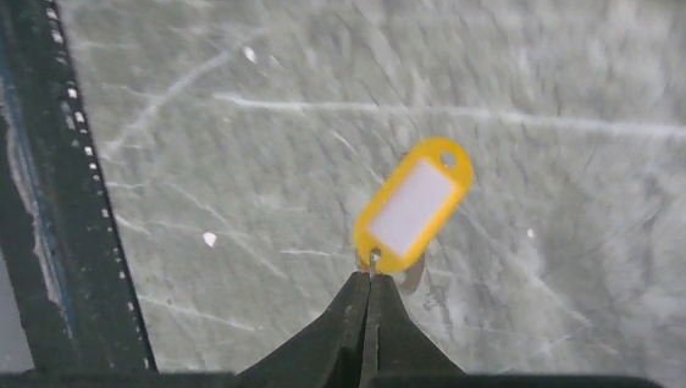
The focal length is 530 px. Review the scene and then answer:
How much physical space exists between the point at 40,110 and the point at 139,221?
110 mm

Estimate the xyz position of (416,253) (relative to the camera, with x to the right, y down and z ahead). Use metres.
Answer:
(0.022, 0.018, 0.156)

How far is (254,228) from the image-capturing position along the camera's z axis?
29.8 centimetres

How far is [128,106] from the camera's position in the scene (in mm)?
338

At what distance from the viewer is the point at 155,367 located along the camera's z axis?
1.136ft

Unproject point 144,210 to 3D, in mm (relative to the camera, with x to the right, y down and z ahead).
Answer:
(-122, 11, 338)

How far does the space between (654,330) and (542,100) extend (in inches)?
4.16

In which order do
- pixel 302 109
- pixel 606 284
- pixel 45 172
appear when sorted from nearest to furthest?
pixel 606 284 < pixel 302 109 < pixel 45 172

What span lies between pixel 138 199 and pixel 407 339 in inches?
11.16

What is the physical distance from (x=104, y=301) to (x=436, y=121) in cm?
25.6

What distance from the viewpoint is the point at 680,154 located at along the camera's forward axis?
0.639ft

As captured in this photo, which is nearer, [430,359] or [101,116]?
[430,359]

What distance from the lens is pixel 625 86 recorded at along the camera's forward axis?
20.3 cm

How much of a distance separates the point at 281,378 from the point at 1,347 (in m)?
0.435

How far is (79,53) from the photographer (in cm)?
35.5

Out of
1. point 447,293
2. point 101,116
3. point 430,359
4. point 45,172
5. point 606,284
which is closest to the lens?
point 430,359

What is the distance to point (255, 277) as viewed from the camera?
30.0cm

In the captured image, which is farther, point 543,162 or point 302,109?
point 302,109

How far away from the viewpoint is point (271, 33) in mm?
283

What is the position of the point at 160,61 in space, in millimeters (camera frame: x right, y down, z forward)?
(-105, -77, 322)

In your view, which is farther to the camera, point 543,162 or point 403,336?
point 543,162

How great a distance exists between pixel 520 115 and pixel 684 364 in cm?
12.2

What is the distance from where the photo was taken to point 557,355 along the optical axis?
223 mm
